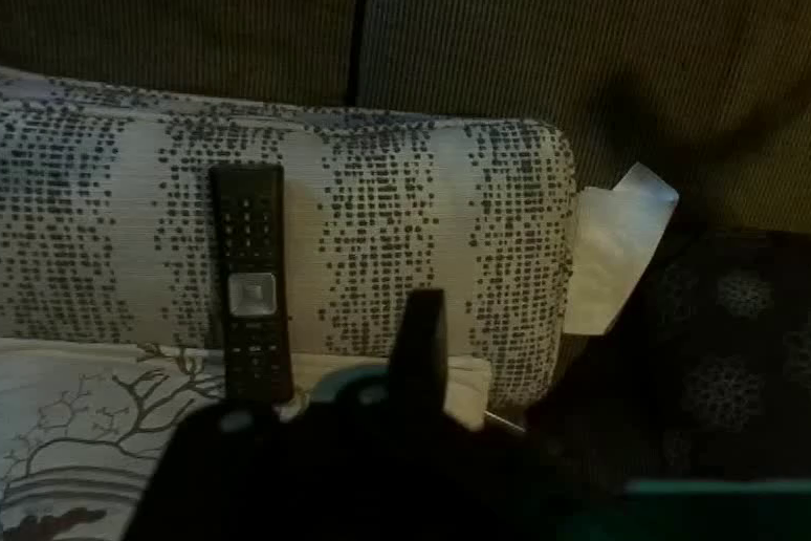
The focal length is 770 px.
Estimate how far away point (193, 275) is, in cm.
58.9
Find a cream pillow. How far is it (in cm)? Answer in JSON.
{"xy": [78, 380], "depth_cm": 58.9}
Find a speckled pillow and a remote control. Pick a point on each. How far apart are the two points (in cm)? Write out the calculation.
Speckled pillow: pixel (401, 202), depth ≈ 60.1 cm
Remote control: pixel (255, 223), depth ≈ 55.6 cm
Gap across the image ≈ 10.1 cm
Depth gap = 60.1 - 55.6 = 4.5 cm
Total distance = sqrt(gap across the image^2 + depth gap^2) = sqrt(10.1^2 + 4.5^2) = 11.1 cm
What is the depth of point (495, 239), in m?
0.620
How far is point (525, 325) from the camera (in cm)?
64.9
